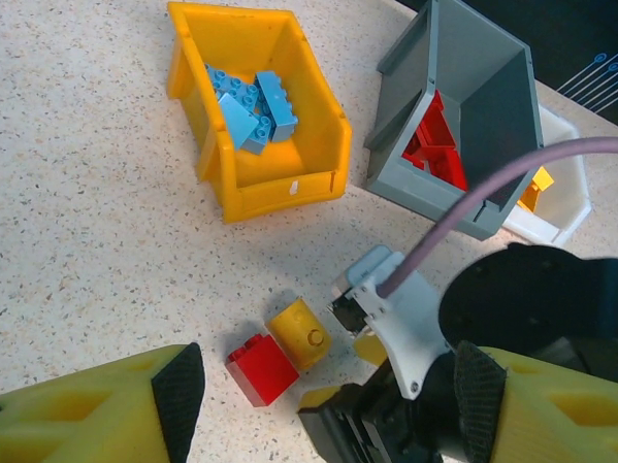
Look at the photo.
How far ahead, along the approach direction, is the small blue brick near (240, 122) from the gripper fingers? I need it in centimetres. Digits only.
26.5
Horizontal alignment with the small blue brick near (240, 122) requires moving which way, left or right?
left
